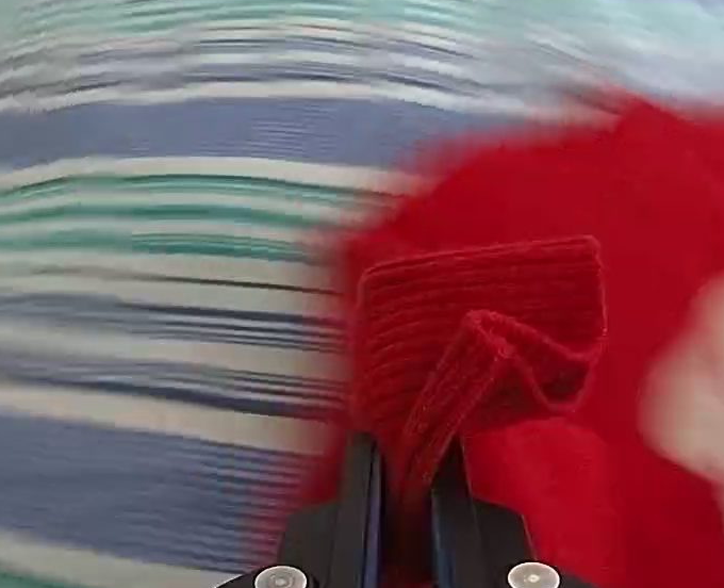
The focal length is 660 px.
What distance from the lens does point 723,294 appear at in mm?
243

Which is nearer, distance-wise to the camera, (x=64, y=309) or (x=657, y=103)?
(x=64, y=309)

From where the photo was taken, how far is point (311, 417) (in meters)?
0.23

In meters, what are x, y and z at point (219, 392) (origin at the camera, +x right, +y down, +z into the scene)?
(-0.053, 0.037, 0.239)

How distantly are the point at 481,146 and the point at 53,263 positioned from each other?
209mm

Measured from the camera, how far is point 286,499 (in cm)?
21.4

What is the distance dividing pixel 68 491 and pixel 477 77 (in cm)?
28.4

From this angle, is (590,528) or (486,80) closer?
(590,528)

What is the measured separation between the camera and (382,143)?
12.32 inches

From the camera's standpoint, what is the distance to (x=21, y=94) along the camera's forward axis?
1.205 feet

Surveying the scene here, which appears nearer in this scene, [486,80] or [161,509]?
[161,509]

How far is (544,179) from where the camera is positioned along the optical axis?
11.25 inches

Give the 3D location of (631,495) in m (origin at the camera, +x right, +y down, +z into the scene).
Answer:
(0.088, 0.067, 0.196)

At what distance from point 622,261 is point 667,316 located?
0.03 meters

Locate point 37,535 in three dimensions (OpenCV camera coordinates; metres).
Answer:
(-0.119, 0.087, 0.207)

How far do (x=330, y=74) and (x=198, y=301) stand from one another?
0.16 metres

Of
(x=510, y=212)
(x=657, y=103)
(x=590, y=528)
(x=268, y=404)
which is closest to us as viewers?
(x=590, y=528)

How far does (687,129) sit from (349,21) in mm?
211

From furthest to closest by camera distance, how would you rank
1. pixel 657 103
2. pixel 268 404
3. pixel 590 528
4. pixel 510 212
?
1. pixel 657 103
2. pixel 510 212
3. pixel 268 404
4. pixel 590 528

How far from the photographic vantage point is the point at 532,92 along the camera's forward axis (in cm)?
32.9

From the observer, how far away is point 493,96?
0.33 metres

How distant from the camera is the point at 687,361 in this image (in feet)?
0.74

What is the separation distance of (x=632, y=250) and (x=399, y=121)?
13.2 cm
